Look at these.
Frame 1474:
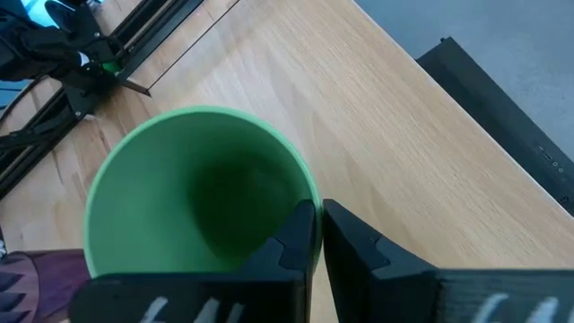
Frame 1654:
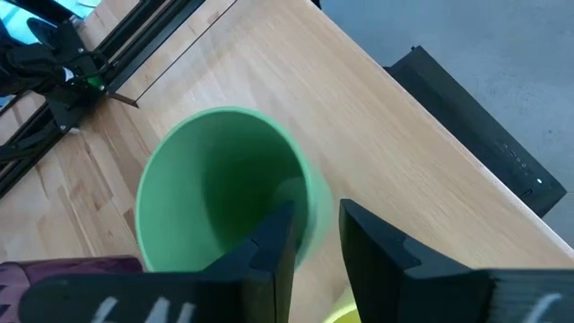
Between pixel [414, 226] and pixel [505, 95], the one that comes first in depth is pixel [414, 226].
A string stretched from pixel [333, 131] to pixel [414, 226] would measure 0.095 m.
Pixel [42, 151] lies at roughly 0.549 m from the camera.
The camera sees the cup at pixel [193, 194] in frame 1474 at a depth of 0.152 m.
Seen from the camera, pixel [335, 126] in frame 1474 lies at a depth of 0.220 m.
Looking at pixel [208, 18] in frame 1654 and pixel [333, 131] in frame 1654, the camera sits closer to pixel [333, 131] in frame 1654.
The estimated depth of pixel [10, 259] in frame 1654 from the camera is 0.536 m.
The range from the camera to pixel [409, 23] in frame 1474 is 1.135 m.
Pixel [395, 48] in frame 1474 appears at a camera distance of 0.212 m.
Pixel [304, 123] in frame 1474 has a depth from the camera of 0.229 m.
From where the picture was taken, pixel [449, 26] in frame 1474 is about 1.081 m away.
